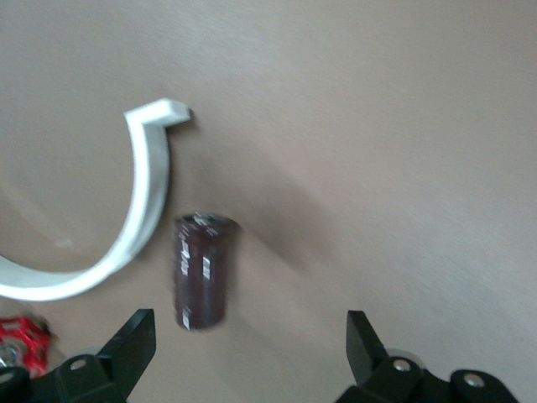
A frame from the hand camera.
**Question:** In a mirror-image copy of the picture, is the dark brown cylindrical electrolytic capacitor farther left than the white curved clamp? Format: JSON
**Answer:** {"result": "yes"}

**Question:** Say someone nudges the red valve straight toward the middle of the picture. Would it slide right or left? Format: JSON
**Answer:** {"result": "right"}

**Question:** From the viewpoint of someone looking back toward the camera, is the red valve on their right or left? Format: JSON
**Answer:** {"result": "right"}

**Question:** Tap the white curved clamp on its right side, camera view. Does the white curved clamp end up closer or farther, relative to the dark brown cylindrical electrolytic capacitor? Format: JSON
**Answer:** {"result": "farther"}

